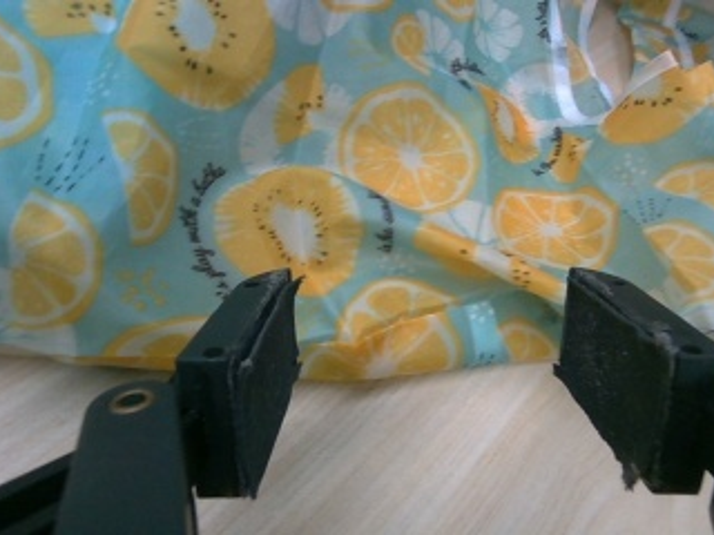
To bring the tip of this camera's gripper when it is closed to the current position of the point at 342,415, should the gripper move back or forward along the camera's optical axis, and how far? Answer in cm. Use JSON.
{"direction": "forward", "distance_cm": 3.2}

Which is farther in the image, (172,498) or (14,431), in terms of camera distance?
(14,431)

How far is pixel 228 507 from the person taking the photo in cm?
12.8

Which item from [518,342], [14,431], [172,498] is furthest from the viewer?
[518,342]

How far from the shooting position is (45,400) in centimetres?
13.5

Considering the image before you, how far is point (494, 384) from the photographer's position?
0.157 metres

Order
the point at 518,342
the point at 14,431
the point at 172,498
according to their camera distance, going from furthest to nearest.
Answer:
the point at 518,342, the point at 14,431, the point at 172,498

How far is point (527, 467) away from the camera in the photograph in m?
0.144

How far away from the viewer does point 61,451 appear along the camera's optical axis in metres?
0.129

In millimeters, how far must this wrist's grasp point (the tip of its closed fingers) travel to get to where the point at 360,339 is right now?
40

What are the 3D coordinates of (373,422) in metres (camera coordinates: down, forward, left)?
(0.046, 0.145, -0.005)

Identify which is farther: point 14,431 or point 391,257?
point 391,257

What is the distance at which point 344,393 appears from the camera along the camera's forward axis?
0.148 meters

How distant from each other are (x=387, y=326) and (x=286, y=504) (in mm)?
57

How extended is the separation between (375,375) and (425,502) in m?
0.039

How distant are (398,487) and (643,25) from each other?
0.317 m

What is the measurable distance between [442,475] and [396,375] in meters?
0.032

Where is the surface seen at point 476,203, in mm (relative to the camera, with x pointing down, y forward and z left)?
(-25, 185, -46)

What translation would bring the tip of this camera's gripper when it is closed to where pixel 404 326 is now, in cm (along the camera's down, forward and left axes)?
(1.1, 4.2, 0.3)

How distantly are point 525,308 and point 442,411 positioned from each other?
47mm

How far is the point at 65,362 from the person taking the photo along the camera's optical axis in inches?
5.54

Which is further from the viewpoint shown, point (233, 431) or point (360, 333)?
point (360, 333)

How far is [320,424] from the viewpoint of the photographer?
0.142m

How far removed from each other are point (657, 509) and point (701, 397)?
0.104 meters

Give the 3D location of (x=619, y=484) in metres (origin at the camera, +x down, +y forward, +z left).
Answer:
(0.068, 0.145, -0.082)

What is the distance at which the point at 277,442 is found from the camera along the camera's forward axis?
0.138m

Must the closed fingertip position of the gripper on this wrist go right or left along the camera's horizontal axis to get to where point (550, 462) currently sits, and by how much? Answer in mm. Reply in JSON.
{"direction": "right", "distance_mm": 42}
